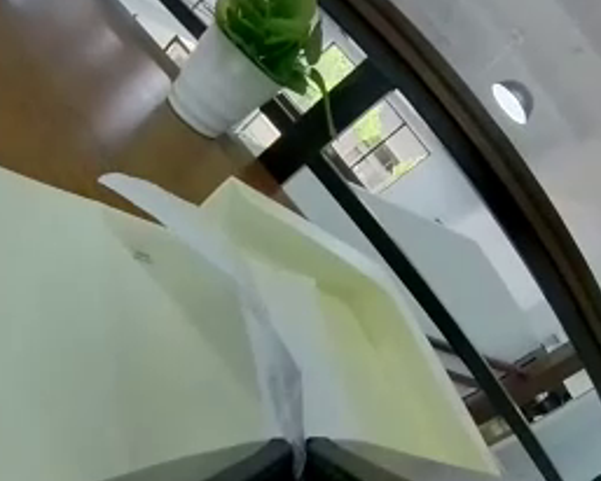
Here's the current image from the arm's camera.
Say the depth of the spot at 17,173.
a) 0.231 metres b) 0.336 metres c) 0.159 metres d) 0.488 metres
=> c)
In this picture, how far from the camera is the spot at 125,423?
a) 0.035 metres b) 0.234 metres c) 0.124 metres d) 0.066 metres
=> c)
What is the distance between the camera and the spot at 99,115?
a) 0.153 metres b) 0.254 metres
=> b)
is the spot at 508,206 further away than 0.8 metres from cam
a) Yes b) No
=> b)
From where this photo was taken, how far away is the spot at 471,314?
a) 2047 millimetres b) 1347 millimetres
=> a)
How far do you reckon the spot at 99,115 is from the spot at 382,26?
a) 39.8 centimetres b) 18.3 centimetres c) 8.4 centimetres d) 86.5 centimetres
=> a)
